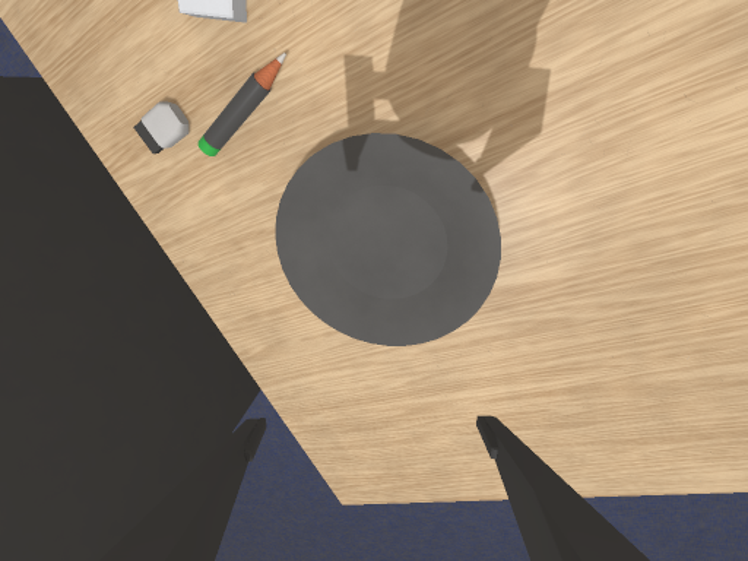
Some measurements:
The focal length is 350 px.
> What is the distance between the camera and the plate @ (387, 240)? Use a full sentence.
From the viewpoint of this photo, the plate is 28.7 cm away.
> Identify whether the end effector should move up or down in the wrist image to point at the plate. Use a full sentence.
In the camera picture, the jaws need to travel toward the plate by going up.
> How far are you from the marker? Measure from the fingertips. Use a full sentence.
The separation between the fingertips and the marker measures 23.6 cm.
> how far till the fingertips are even with the plug
Use a full sentence.
The plug lies ahead of the gripper tips, along the gripper axis, by 18.9 cm.
> The plug — how much sideways and how much up or down to line up? Use a full sentence.
For a straight-on approach to the plug, shift the end effector 16.0 cm left and 12.3 cm up.
> How far must I translate sideways so my jaws align with the plate? Use a full sentence.
The lateral shift required before the jaws line up with the plate is 1.4 cm right.
